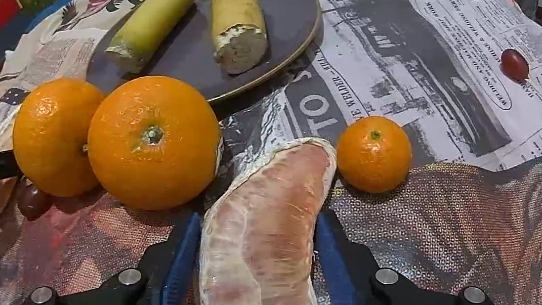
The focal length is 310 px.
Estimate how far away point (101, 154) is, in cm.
11.9
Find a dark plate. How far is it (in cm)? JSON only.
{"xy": [293, 14], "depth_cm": 20.7}
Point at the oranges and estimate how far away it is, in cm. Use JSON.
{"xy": [56, 138], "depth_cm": 12.7}
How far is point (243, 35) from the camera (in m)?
0.176
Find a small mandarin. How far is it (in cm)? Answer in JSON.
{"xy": [372, 152], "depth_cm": 11.6}
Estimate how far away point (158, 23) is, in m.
0.224
